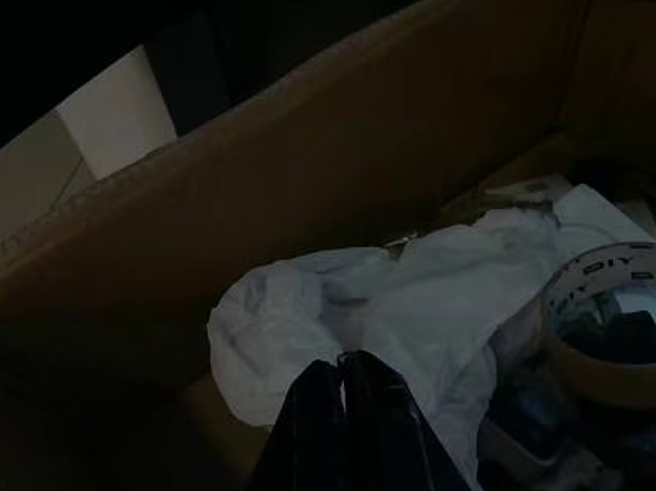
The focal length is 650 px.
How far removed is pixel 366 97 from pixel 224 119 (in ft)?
0.277

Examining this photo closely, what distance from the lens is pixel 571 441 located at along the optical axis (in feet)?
1.003

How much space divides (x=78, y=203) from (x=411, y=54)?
0.195 metres

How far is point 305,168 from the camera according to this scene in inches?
14.21

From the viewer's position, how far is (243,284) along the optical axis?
328 mm

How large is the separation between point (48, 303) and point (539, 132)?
0.362 meters

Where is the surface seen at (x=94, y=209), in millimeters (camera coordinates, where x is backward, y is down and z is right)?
(-295, -16, -107)

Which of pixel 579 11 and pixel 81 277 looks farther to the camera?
pixel 579 11

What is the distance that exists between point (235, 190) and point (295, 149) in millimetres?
40

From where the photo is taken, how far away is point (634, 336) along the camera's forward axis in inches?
11.84

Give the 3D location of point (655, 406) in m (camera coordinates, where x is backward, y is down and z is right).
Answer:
(-0.294, 0.072, 0.145)

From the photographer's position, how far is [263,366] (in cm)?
29.2

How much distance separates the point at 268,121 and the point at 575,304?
6.90 inches

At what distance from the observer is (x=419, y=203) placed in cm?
43.9

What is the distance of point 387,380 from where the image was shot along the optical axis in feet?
0.300

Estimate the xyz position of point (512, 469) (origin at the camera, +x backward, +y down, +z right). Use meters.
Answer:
(-0.313, 0.108, 0.089)

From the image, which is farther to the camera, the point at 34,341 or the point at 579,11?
the point at 579,11

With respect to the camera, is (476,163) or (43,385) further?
(476,163)

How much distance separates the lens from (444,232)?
0.342m

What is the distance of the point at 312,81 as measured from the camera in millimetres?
339

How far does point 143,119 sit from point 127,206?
1.250 ft
